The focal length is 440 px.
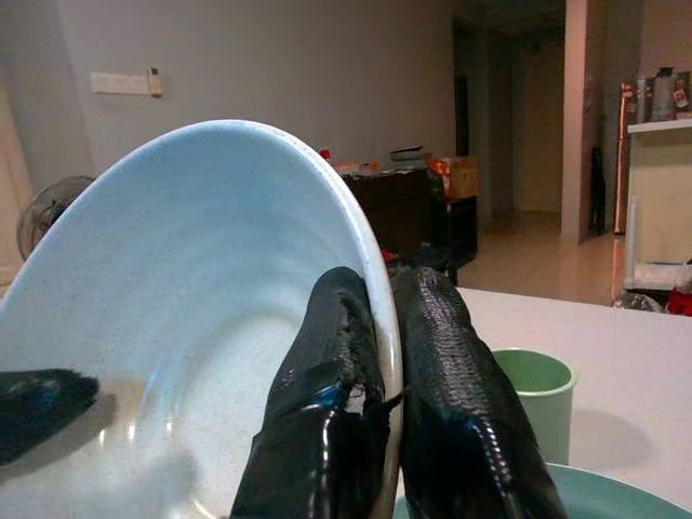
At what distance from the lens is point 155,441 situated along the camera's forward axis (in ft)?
0.49

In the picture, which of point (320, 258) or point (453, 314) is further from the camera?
point (320, 258)

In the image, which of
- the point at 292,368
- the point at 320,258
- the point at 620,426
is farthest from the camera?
the point at 620,426

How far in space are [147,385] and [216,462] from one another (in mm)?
41

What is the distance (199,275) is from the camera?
0.15 metres

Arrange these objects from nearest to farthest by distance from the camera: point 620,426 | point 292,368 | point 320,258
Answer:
point 292,368 → point 320,258 → point 620,426

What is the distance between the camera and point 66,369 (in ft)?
0.50

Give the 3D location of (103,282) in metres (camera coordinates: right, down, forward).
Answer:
(-0.087, 0.010, 0.158)

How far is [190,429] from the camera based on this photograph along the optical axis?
14.4 centimetres

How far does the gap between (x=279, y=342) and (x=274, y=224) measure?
0.04 metres

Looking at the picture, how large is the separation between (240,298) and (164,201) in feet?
0.14

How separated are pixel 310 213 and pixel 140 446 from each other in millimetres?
103

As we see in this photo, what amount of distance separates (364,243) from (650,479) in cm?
38.9

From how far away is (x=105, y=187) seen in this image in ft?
0.47

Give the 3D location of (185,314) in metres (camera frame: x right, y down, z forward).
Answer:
(-0.057, 0.021, 0.158)

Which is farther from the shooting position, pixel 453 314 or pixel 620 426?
pixel 620 426

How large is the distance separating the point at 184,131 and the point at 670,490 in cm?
40.7

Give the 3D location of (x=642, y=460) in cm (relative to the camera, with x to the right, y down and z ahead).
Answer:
(24.4, 16.9, 36.3)

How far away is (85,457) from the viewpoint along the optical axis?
0.486 feet

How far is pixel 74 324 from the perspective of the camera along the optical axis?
0.16m

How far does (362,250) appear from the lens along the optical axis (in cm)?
8.0

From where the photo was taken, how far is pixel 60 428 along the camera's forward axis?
0.15m
